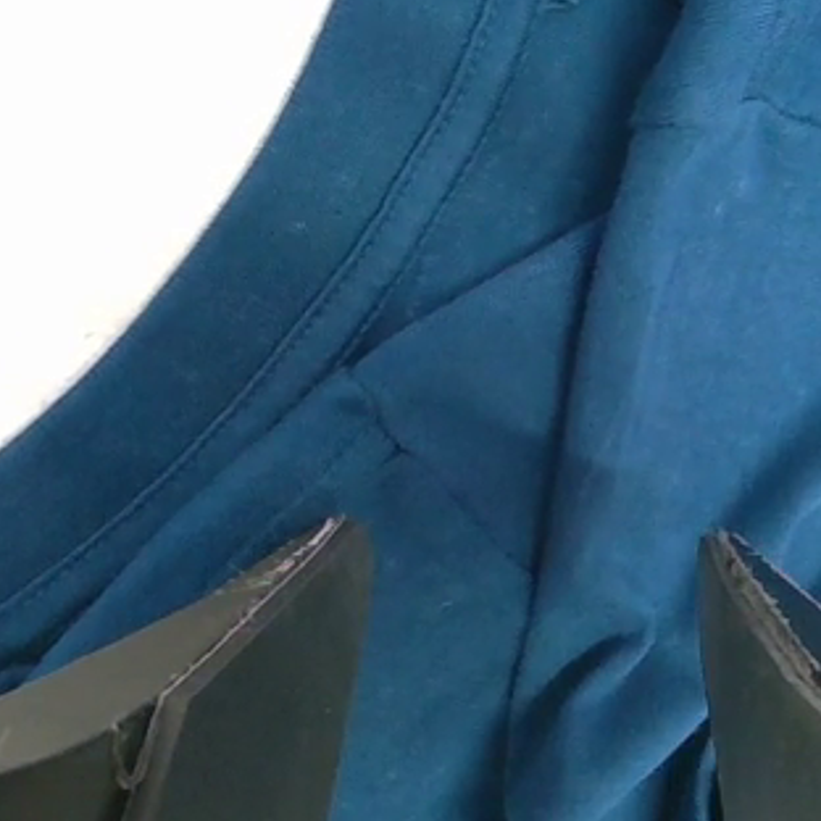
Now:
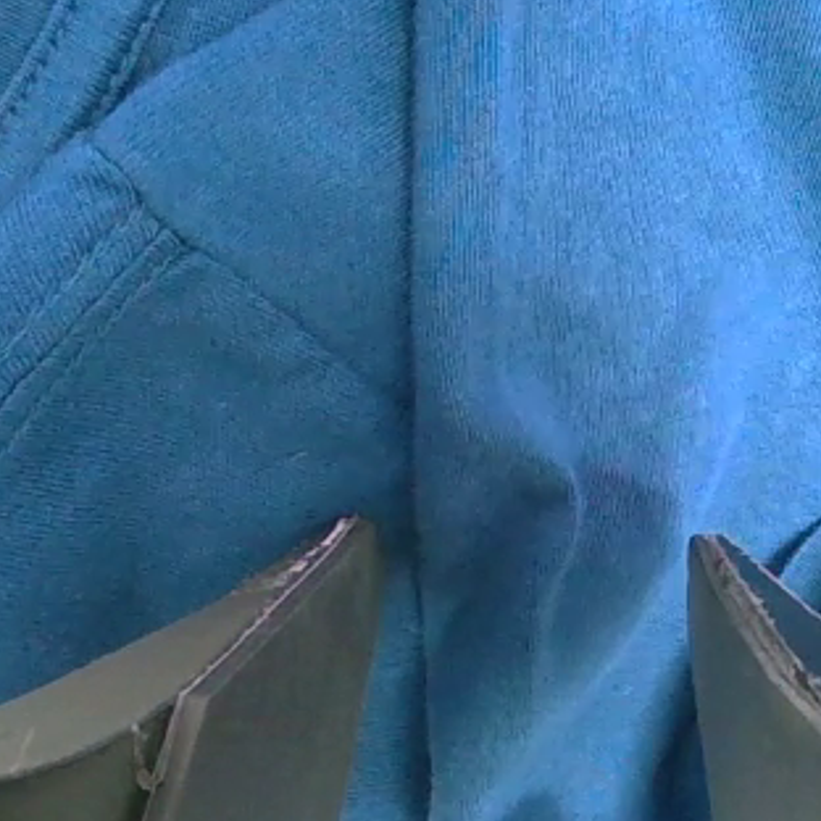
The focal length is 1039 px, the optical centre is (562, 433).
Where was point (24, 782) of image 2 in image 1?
on the gripper
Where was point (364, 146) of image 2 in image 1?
[534, 381]
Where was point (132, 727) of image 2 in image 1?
on the gripper
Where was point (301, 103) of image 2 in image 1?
[495, 350]
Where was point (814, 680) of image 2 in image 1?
on the gripper
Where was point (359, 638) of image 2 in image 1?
on the gripper
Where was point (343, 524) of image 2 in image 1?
on the gripper
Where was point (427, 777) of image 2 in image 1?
out of view
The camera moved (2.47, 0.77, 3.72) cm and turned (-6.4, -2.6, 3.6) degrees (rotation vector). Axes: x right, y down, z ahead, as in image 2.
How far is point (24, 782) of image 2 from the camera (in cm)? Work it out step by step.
In image 1: it moves with the camera, so can't triangulate
Depth: about 5.8 cm
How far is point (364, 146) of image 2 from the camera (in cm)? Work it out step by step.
In image 1: (534, 381)
Lens distortion: small
Corrected for the turn = (534, 381) rotated by (6.4, 2.6, -3.6) degrees = (574, 264)
Parallax in x = 574 - 364 = 210 px
Pixels from centre = 574 - 562 = 12 px
Depth = (focal length * move right - pixels from centre * move ahead) / parallax = (1039 * 2.47 - 12 * 3.72) / 210 = (2566.33 - 44.64) / 210 = 2521.69 / 210 = 12.0 cm
